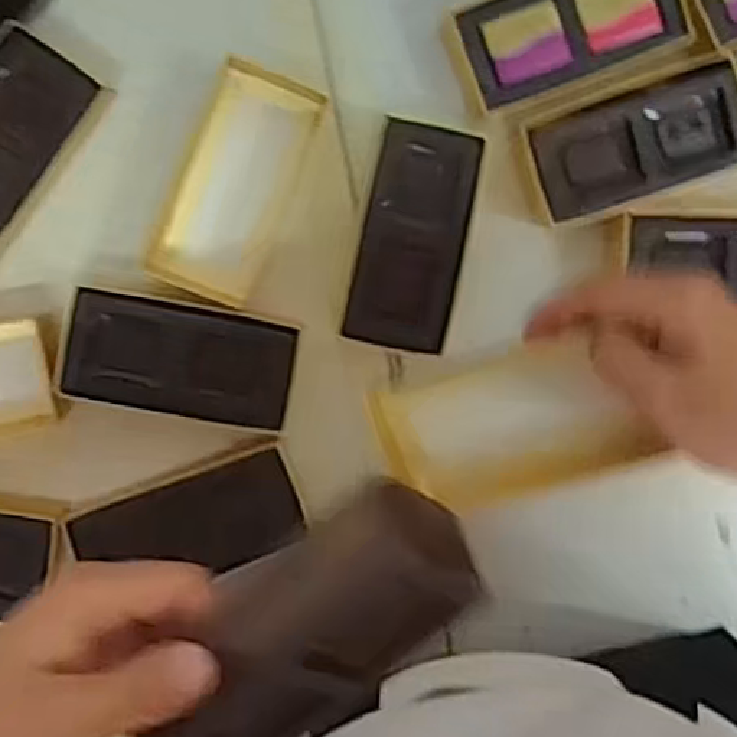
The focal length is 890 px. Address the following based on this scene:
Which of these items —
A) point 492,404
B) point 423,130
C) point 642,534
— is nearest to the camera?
point 492,404

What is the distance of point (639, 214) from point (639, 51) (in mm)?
82

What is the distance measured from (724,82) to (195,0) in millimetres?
272

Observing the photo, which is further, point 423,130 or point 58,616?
point 423,130

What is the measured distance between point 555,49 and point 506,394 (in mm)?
180

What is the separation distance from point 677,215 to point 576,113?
2.93 inches

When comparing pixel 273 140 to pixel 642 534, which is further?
pixel 642 534

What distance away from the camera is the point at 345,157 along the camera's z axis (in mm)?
464

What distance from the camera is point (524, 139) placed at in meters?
0.435

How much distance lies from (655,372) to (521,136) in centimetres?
16.0

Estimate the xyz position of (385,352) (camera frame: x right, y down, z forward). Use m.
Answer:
(0.009, -0.009, 0.476)

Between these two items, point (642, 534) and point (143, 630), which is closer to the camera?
point (143, 630)

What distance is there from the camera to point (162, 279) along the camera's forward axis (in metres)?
0.440

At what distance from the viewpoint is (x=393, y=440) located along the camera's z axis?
0.392 metres

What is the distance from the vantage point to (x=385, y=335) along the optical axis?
44.5 cm

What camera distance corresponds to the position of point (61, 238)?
459 millimetres

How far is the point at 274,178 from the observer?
459 millimetres

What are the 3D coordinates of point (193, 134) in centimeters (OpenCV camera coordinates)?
(-8.9, -12.0, 44.5)

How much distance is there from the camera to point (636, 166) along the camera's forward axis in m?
0.441

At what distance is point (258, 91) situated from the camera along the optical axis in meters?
0.445

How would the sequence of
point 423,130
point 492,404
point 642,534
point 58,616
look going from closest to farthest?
point 58,616
point 492,404
point 423,130
point 642,534

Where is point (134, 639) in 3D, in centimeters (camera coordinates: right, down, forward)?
(-7.2, 8.2, 28.1)

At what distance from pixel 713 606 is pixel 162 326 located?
1.123 feet
